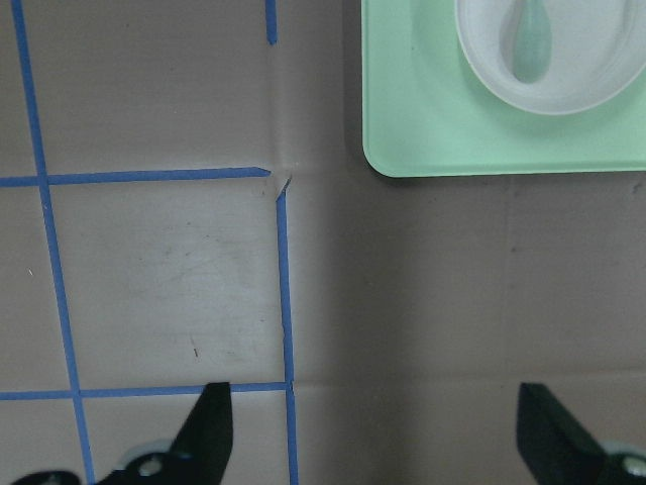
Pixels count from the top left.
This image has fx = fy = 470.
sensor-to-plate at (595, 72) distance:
18.1 inches
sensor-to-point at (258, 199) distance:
19.0 inches
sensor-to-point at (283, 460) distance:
21.3 inches
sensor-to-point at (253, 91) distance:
18.2 inches
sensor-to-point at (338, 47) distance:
18.0 inches
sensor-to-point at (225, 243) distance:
19.2 inches
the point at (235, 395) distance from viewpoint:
20.6 inches
